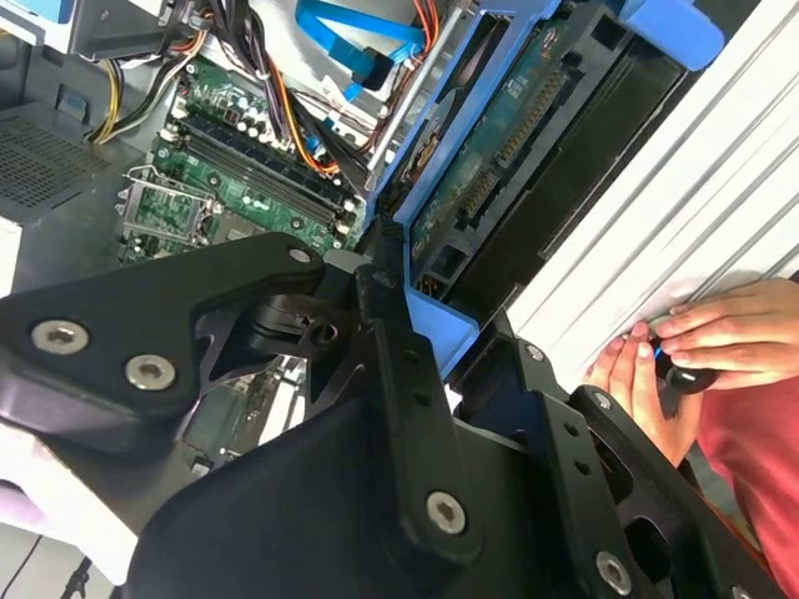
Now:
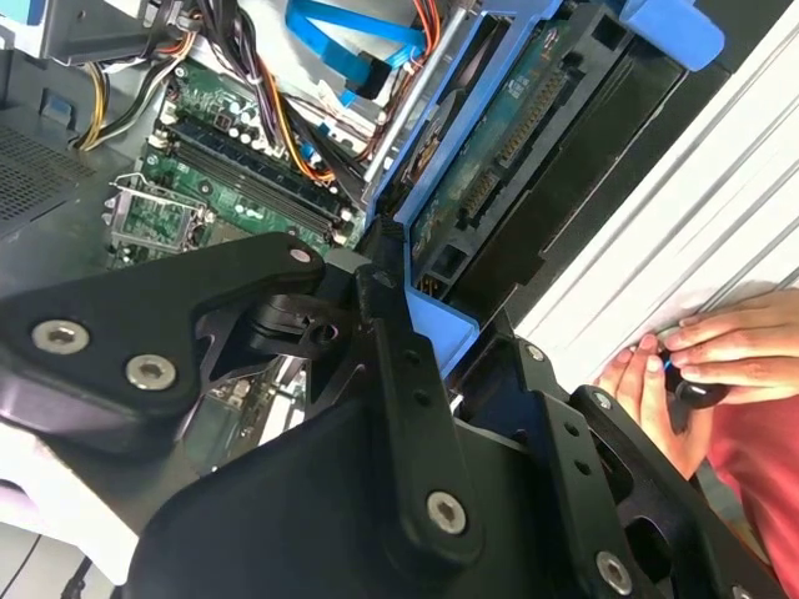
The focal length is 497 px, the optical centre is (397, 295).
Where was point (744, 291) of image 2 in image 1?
[732, 280]
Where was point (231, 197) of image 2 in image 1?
[239, 189]
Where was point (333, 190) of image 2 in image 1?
[337, 182]
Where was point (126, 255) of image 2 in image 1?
[137, 245]
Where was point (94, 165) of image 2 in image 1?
[107, 157]
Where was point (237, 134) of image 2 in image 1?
[245, 128]
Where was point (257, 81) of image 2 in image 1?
[266, 77]
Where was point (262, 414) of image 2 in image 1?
[268, 399]
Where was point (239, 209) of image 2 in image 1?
[246, 200]
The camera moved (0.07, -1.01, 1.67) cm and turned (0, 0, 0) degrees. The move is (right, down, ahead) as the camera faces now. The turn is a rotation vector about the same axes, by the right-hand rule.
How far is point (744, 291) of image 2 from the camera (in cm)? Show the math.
In image 1: (732, 280)
Lens distortion: small
Without the rotation = (732, 280) rotated by (0, 0, 0) degrees = (732, 280)
Disparity in x = 732 - 744 = -12 px
Pixels from centre = 732 - 397 = 335 px
Depth = (focal length * move right - pixels from centre * move ahead) / disparity = (497 * 0.07 - 335 * 1.67) / (-12) = (34.79 - 559.45) / (-12) = -524.66 / (-12) = 43.7 cm
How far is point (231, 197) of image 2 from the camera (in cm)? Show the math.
In image 1: (239, 189)
Lens distortion: small
Without the rotation = (239, 189) rotated by (0, 0, 0) degrees = (239, 189)
Disparity in x = 239 - 231 = 8 px, too small to triangulate
Depth: about 39.3 cm
